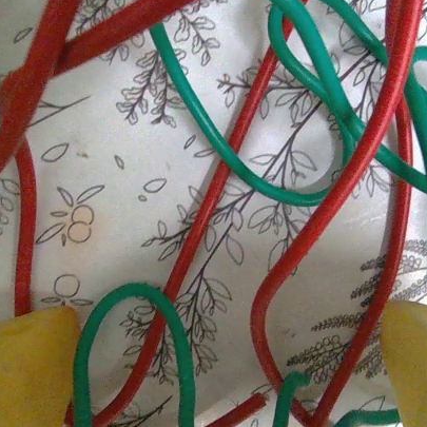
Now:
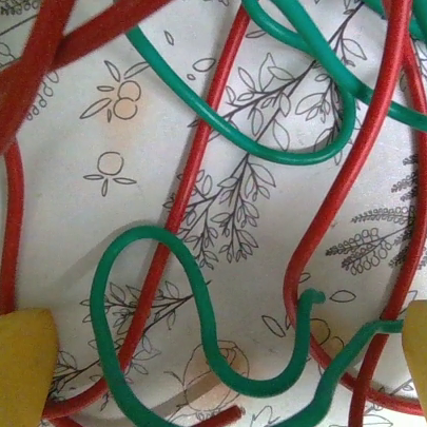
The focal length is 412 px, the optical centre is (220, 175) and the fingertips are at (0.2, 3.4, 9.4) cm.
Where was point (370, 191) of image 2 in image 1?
[330, 298]
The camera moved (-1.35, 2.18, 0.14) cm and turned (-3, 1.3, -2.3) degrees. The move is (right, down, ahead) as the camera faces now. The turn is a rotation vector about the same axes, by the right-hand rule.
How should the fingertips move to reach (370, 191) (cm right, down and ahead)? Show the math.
In image 1: (330, 298)
Lens distortion: small
With the camera's turn undone = (330, 298) rotated by (3, -1.3, 2.3) degrees = (314, 278)
Parallax in y = 278 − 191 = 87 px
Pixels from centre = 278 − 175 = 103 px
Depth = (focal length × move down − pixels from centre × move ahead) ÷ parallax = (412 × 2.18 − 103 × 0.14) ÷ 87 = (898.16 − 14.42) ÷ 87 = 883.74 ÷ 87 = 10.2 cm
Right of the camera = (x − centre x) × depth ÷ focal length = (370 − 220) × 10.2 ÷ 412 = 3.7 cm
Down from the camera = (y − centre y) × depth ÷ focal length = (191 − 175) × 10.2 ÷ 412 = 0.4 cm
From the fingertips = (right, down, depth) − fingertips = (3.7, 0.4, 10.2) − (0.2, 3.4, 9.4) = (3.5, -3.0, 0.8) cm
Between the fingers? no
